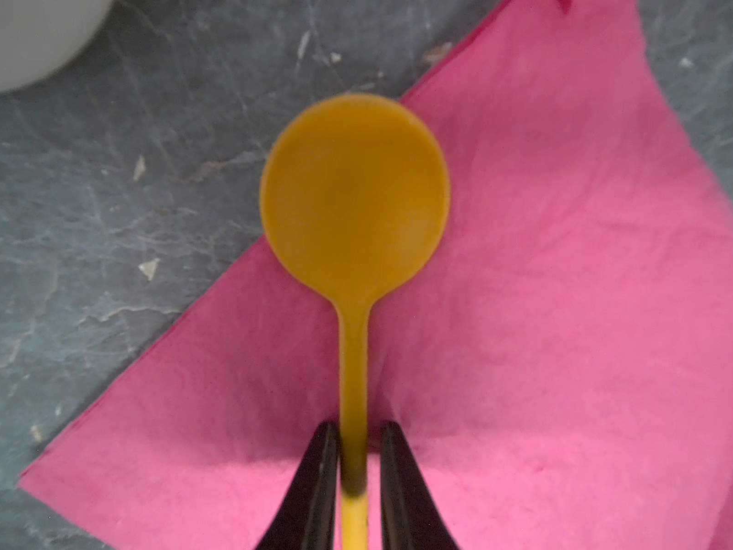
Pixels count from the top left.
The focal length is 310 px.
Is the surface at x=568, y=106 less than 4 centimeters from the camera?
No.
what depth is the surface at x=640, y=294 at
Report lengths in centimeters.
8.8 centimeters.
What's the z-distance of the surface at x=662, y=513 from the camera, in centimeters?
10.9 centimeters.
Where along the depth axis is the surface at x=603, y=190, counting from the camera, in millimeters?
79 millimeters.
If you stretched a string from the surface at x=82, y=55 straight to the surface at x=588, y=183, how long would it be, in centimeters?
12.4 centimeters.
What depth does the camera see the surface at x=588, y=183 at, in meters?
0.078 meters.
